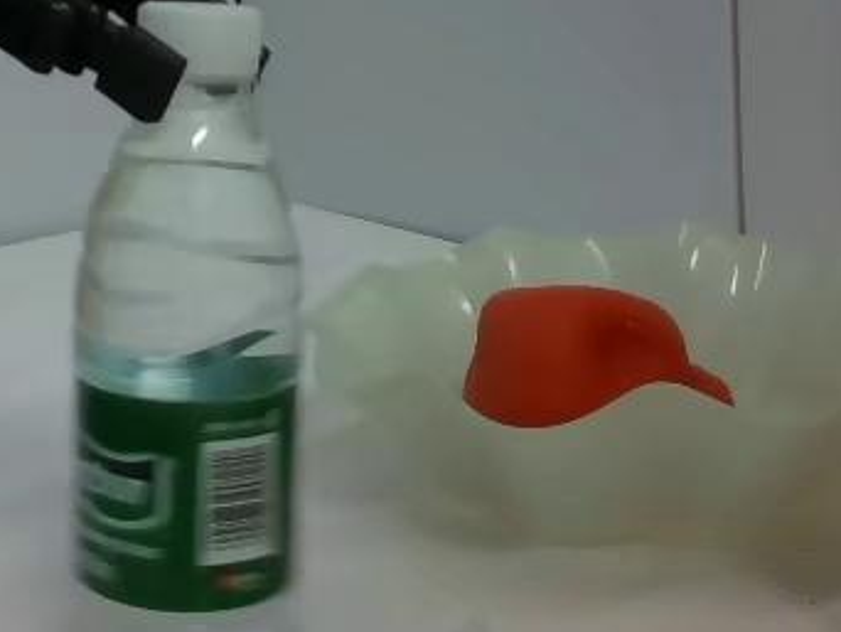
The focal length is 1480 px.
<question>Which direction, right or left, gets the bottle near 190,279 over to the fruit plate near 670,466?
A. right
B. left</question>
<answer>A. right</answer>
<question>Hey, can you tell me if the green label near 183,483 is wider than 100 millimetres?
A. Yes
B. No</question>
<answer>B. No</answer>
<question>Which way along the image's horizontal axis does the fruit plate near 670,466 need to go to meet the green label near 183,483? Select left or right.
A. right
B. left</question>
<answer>B. left</answer>
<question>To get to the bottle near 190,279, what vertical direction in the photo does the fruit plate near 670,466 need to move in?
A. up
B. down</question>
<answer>A. up</answer>
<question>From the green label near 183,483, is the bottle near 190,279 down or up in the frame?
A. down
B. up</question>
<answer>B. up</answer>
